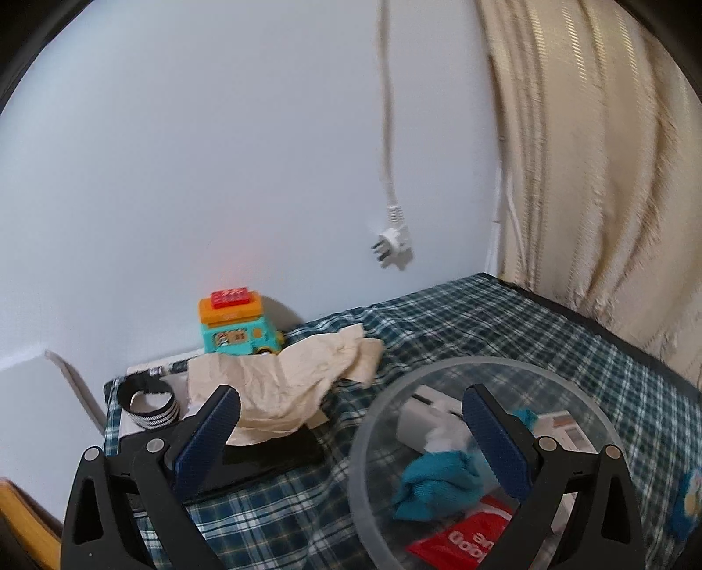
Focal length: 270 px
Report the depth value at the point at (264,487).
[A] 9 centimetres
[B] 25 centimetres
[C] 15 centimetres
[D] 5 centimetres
[C] 15 centimetres
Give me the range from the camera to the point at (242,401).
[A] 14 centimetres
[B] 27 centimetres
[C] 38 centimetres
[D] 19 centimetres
[D] 19 centimetres
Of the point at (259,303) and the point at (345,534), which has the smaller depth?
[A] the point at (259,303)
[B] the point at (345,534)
[B] the point at (345,534)
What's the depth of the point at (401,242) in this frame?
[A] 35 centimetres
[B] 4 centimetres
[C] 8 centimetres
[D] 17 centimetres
[A] 35 centimetres
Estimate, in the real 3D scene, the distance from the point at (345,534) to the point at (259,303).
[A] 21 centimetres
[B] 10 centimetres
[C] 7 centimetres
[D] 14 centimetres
[A] 21 centimetres
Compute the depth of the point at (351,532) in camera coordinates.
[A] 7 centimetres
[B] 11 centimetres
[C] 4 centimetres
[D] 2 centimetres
[B] 11 centimetres
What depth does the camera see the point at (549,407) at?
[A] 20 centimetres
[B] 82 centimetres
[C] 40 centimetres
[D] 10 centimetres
[A] 20 centimetres
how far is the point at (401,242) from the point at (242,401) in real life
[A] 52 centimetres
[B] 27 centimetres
[B] 27 centimetres
